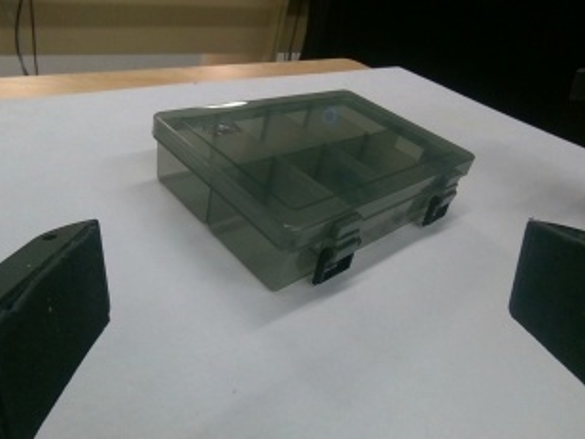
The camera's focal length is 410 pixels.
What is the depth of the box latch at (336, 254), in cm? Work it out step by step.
True size ≈ 4.3 cm
Edges: (323, 281), (357, 214)
Apparent size = √((357 - 323)² + (281 - 214)²) = 75 px
Distance from the camera = focal length · true size / apparent size = 410 · 4.3 / 75 = 23.5 cm
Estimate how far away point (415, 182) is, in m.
0.259
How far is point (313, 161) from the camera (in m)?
0.280
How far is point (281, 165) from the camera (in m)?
0.248
